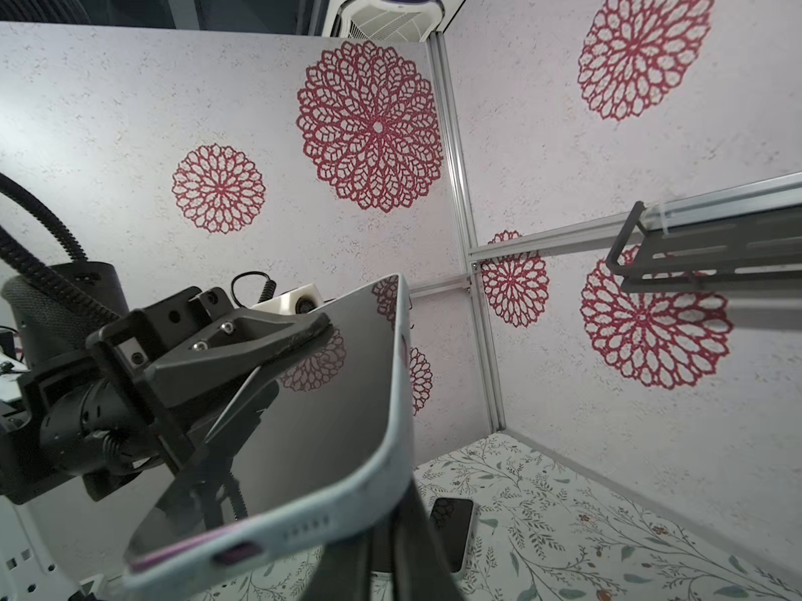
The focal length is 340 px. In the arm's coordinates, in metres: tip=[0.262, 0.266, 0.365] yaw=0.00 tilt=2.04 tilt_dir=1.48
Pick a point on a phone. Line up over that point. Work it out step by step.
Phone: at (297, 470)
Spot straight below the gripper: (379, 483)
Gap right in the image ≈ -0.016 m
Gap up in the image ≈ -0.020 m (as if seen from straight overhead; perspective puts the point's pixel above the landing spot)
Image right, in the arm's axes = (cos(yaw), sin(yaw)) = (cos(0.00), sin(0.00)) = (1.000, 0.000)
Image up, in the arm's axes = (-sin(yaw), cos(yaw)) = (0.000, 1.000)
Move = gap right · image right + gap up · image up = -0.016 · (1.000, 0.000) + (-0.020) · (0.000, 1.000) = (-0.016, -0.020) m
Target = tip + move = (0.262, 0.266) + (-0.016, -0.020) = (0.246, 0.246) m
Distance to move = √((-0.016)² + (-0.020)²) = 0.026 m
Already lined up (within 0.02 m)? 0.026 ≥ 0.02, so no
